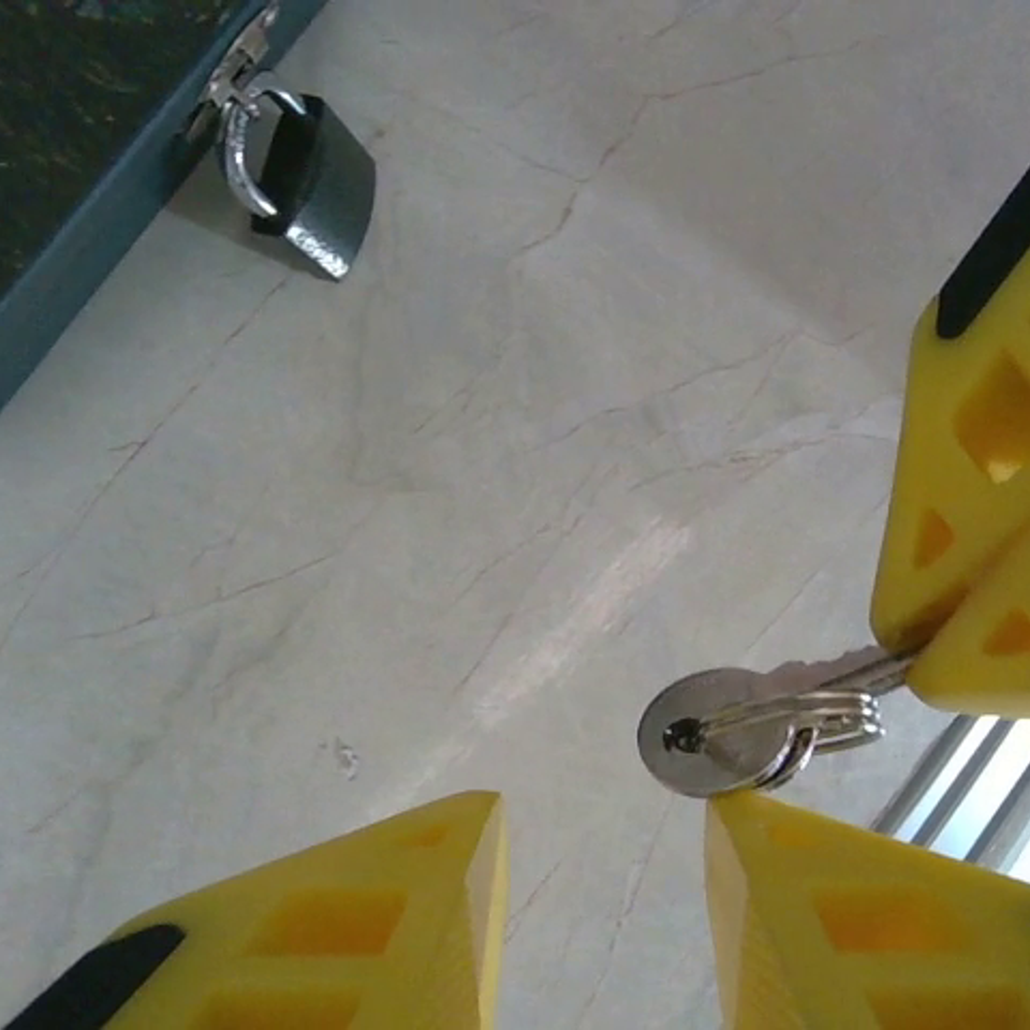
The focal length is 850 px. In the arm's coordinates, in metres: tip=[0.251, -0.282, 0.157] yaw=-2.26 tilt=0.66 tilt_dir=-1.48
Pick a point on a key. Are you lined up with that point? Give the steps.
Key: pixel (739, 726)
Going straight down, the gripper lands at: (345, 654)
Gap right in the picture ≈ 0.011 m
Gap up in the picture ≈ 0.013 m, ignoring height (the point only appears below the landing spot because of the viewpoint)
Picture right, in the arm's axes = (cos(yaw), sin(yaw)) = (cos(-2.26), sin(-2.26)) = (-0.636, -0.772)
Picture up, in the arm's axes = (-sin(yaw), cos(yaw)) = (0.772, -0.636)
Move = gap right × picture right + gap up × picture up = 0.011 × (-0.636, -0.772) + 0.013 × (0.772, -0.636) = (0.003, -0.017) m
New position = tip + move = (0.251, -0.282) + (0.003, -0.017) = (0.254, -0.299) m
Length of the move = √(0.003² + (-0.017)²) = 0.017 m
Lined up (within 0.02 m)? 0.017 < 0.02, so yes
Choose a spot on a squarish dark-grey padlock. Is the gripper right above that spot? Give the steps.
Squarish dark-grey padlock: pixel (310, 177)
Going straight down, the gripper lands at: (345, 654)
Gap right in the picture ≈ -0.013 m
Gap up in the picture ≈ 0.107 m
Picture right, in the arm's axes = (cos(yaw), sin(yaw)) = (cos(-2.26), sin(-2.26)) = (-0.636, -0.772)
Picture up, in the arm's axes = (-sin(yaw), cos(yaw)) = (0.772, -0.636)
Move = gap right × picture right + gap up × picture up = -0.013 × (-0.636, -0.772) + 0.107 × (0.772, -0.636) = (0.091, -0.058) m
New position = tip + move = (0.251, -0.282) + (0.091, -0.058) = (0.342, -0.340) m
Length of the move = √(0.091² + (-0.058)²) = 0.108 m
Lined up (within 0.02 m)? 0.108 ≥ 0.02, so no
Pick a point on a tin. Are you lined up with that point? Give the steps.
Tin: pixel (56, 129)
Going straight down, the gripper lands at: (345, 654)
Gap right in the picture ≈ -0.055 m
Gap up in the picture ≈ 0.091 m
Picture right, in the arm's axes = (cos(yaw), sin(yaw)) = (cos(-2.26), sin(-2.26)) = (-0.636, -0.772)
Picture up, in the arm's axes = (-sin(yaw), cos(yaw)) = (0.772, -0.636)
Move = gap right × picture right + gap up × picture up = -0.055 × (-0.636, -0.772) + 0.091 × (0.772, -0.636) = (0.105, -0.015) m
New position = tip + move = (0.251, -0.282) + (0.105, -0.015) = (0.356, -0.297) m
Length of the move = √(0.105² + (-0.015)²) = 0.106 m
Lined up (within 0.02 m)? 0.106 ≥ 0.02, so no
